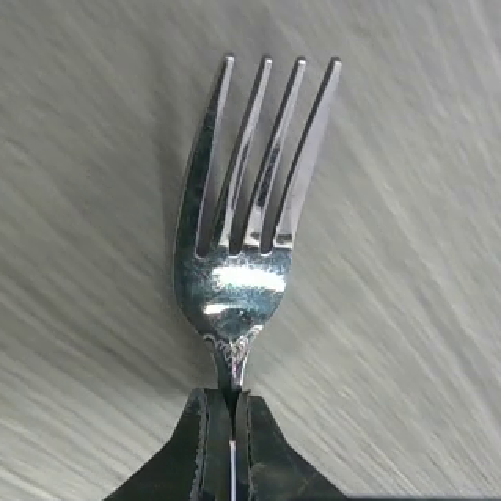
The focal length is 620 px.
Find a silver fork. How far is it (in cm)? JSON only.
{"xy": [230, 270], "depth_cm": 13.2}
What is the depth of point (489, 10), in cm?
12.9
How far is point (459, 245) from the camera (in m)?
0.160
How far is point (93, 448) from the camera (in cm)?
15.4
